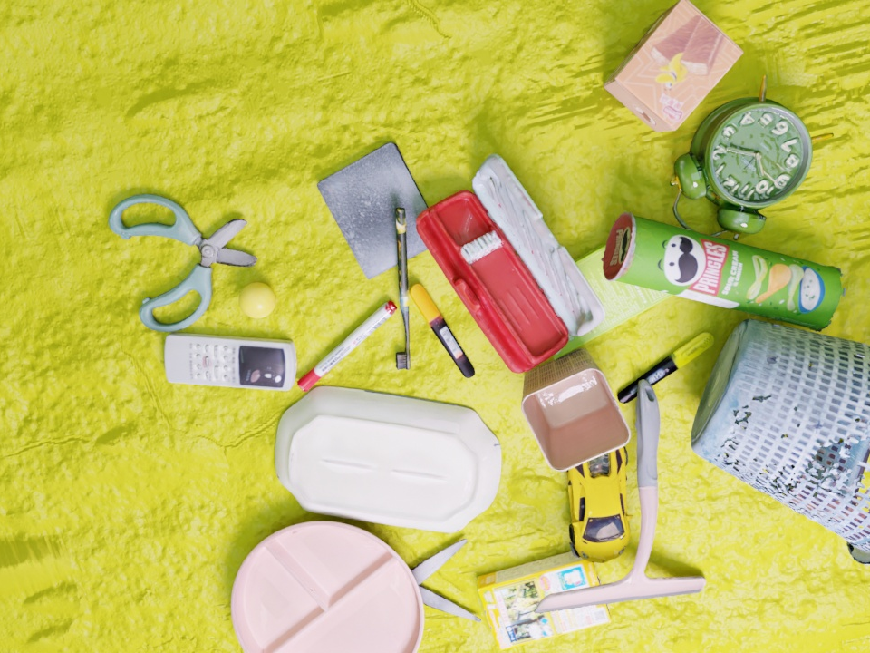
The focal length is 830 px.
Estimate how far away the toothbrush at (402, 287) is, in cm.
90.5
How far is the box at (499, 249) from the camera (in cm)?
84.0
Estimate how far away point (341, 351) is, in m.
0.927
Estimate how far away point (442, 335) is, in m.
0.918
